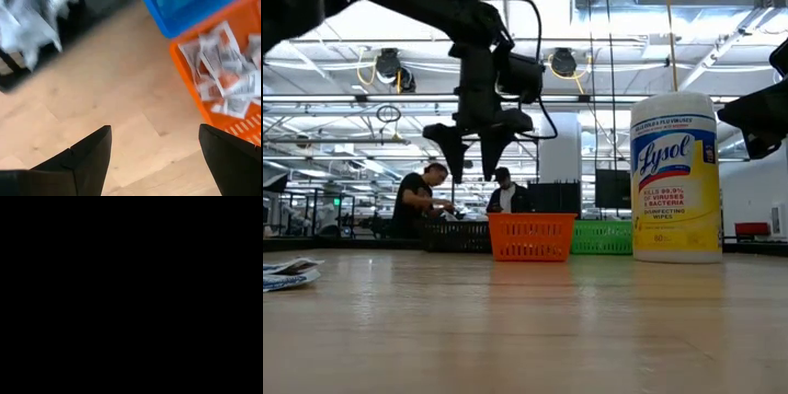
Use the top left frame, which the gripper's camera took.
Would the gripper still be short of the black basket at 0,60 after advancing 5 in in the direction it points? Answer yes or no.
no

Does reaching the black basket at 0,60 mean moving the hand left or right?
left

